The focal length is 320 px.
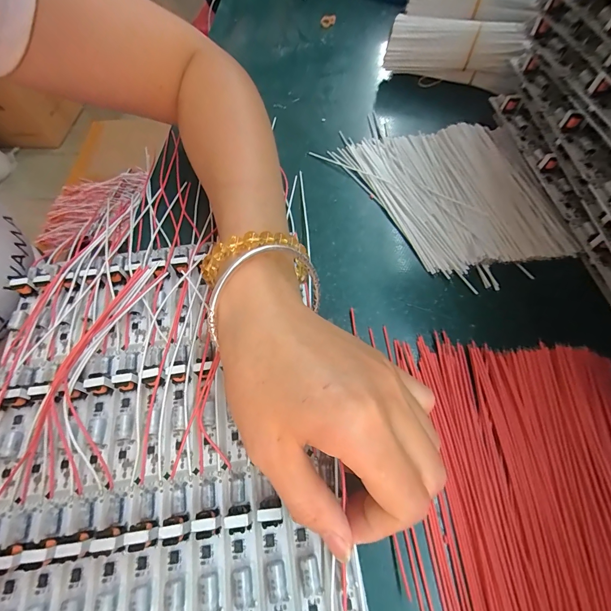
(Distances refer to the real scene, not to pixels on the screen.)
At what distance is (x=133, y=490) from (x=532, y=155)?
34.1cm

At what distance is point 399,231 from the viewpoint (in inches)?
9.53

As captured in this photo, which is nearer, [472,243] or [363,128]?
[472,243]

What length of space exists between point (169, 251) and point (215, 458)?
0.147m

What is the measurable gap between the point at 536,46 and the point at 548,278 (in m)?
0.158

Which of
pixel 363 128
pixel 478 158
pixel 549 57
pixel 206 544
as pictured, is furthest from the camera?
pixel 363 128

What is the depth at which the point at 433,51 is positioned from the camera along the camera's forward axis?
279 millimetres

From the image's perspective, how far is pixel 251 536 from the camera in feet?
0.499

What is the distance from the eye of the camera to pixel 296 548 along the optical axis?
0.150 meters

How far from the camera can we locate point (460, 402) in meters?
0.178

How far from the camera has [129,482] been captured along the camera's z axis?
163mm

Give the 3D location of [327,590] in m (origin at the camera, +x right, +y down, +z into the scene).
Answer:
(0.010, 0.128, 0.143)

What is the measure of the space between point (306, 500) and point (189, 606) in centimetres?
7.7

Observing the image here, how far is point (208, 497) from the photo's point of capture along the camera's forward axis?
155 mm

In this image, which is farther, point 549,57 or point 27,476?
point 549,57

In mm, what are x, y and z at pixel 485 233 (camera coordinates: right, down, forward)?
(122, -49, 220)

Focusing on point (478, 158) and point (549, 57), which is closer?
point (549, 57)

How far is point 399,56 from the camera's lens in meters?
0.300

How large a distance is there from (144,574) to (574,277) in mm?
302

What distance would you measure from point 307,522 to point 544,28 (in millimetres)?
316

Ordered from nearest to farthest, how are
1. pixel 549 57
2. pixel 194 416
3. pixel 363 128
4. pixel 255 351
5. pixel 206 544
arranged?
pixel 255 351 < pixel 206 544 < pixel 194 416 < pixel 549 57 < pixel 363 128

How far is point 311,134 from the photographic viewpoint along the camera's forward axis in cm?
29.9

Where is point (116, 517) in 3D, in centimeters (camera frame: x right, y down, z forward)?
(-9.1, 10.2, 15.2)
